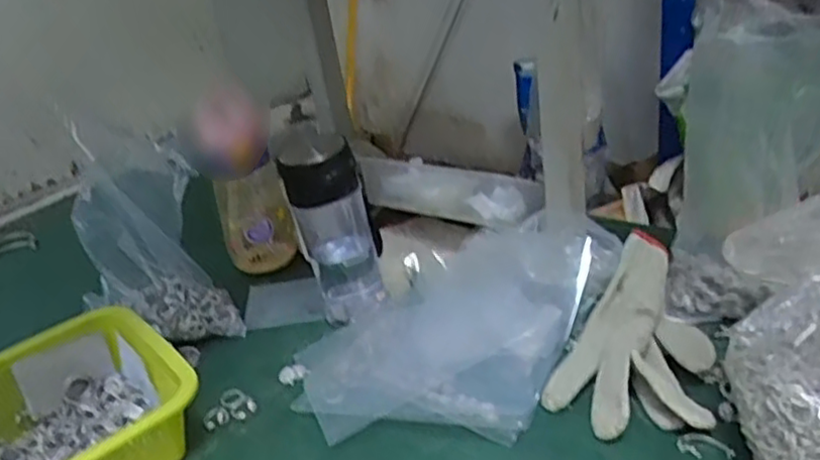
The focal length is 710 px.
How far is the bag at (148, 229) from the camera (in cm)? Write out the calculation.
Endpoints: (123, 140), (197, 341)
Actual span ≈ 21.9 cm
Span in pixels = sqrt((197 - 123)^2 + (341 - 140)^2) = 214 px
Distance from the camera = focal length * actual span / span in pixels = 710 * 21.9 / 214 = 72.7 cm
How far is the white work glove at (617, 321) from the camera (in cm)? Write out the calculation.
Endpoints: (662, 230), (662, 429)
Actual span ≈ 16.4 cm
Span in pixels = 429 - 230 = 199 px
Distance from the camera = focal length * actual span / span in pixels = 710 * 16.4 / 199 = 58.5 cm
